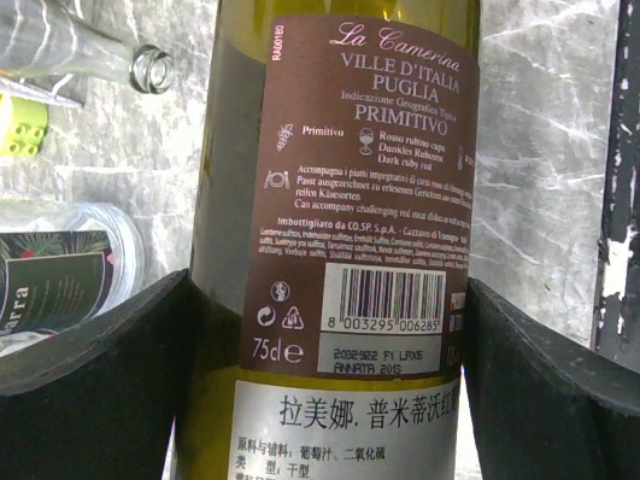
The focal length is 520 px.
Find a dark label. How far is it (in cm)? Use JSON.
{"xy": [57, 265], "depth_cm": 33.1}
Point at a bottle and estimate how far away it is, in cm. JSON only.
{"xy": [316, 431], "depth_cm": 10.4}
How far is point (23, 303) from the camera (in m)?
0.315
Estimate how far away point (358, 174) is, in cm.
10.8
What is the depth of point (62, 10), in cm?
37.4
